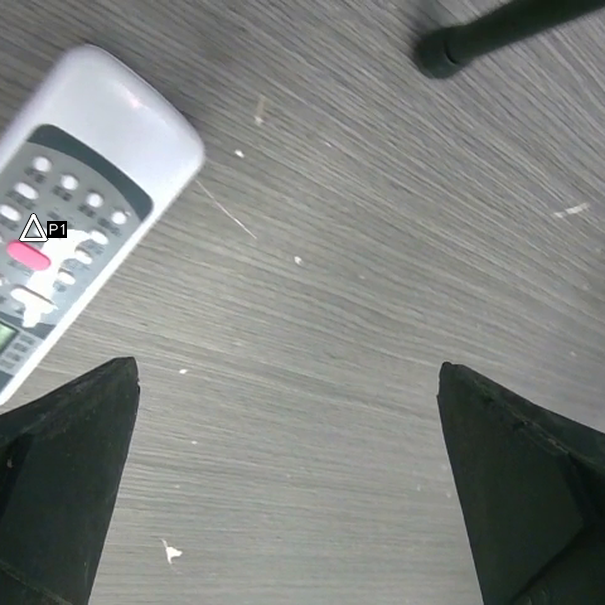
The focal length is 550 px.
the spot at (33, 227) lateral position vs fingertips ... 8.3 cm left
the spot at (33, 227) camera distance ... 17.8 cm
